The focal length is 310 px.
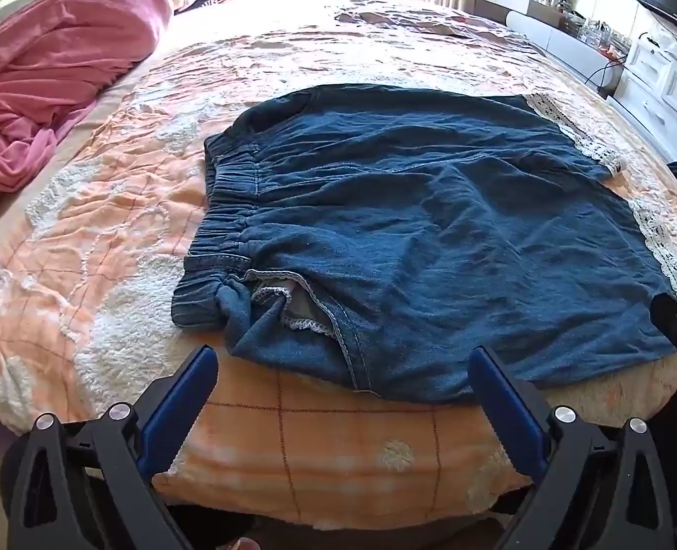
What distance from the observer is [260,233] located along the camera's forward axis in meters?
0.17

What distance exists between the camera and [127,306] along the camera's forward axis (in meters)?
0.17

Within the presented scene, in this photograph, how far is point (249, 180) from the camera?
22.0cm

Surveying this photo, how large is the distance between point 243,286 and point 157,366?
72 millimetres

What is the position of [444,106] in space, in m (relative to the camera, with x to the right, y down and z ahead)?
(0.127, -0.201, 0.314)

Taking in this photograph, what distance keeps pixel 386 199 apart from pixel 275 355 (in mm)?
141

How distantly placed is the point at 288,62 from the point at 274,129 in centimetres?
28.6

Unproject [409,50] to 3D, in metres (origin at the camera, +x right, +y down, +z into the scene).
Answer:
(0.148, -0.469, 0.505)

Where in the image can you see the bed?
(92, 226)

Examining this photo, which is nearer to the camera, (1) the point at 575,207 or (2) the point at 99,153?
(1) the point at 575,207

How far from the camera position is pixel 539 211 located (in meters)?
0.23

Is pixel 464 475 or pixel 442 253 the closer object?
pixel 464 475

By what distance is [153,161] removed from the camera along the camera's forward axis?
10.77 inches

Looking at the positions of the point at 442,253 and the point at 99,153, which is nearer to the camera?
the point at 442,253

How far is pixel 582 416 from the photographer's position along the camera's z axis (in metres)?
0.14

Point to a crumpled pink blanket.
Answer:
[17, 96]

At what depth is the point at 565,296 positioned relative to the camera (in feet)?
0.56

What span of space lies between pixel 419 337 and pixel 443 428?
0.05 meters

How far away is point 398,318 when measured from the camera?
0.480 ft
